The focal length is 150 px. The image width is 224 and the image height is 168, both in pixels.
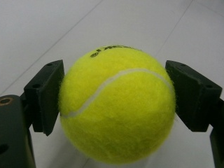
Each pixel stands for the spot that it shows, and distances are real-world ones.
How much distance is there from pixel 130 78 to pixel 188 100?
0.041 m

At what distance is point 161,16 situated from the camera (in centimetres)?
19.5

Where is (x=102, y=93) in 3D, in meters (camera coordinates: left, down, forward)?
(0.004, 0.004, 0.070)

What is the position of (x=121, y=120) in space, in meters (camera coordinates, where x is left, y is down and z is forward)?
(-0.005, 0.017, 0.069)

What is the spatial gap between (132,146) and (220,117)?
4.6 centimetres

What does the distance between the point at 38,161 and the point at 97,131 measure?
0.074m

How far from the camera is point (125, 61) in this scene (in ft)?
0.254

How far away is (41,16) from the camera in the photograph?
0.539 feet

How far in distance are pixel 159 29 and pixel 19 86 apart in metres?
0.166

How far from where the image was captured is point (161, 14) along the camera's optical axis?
0.196m

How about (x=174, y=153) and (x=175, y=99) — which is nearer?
(x=175, y=99)

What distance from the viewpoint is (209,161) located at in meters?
0.134

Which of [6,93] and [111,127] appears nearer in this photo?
[111,127]

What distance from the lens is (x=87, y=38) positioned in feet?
0.537

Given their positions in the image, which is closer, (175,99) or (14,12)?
(175,99)

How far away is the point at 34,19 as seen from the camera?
161 millimetres

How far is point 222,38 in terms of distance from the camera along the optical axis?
196mm

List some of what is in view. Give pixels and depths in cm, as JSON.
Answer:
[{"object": "tennis ball", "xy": [117, 105], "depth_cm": 6.9}]
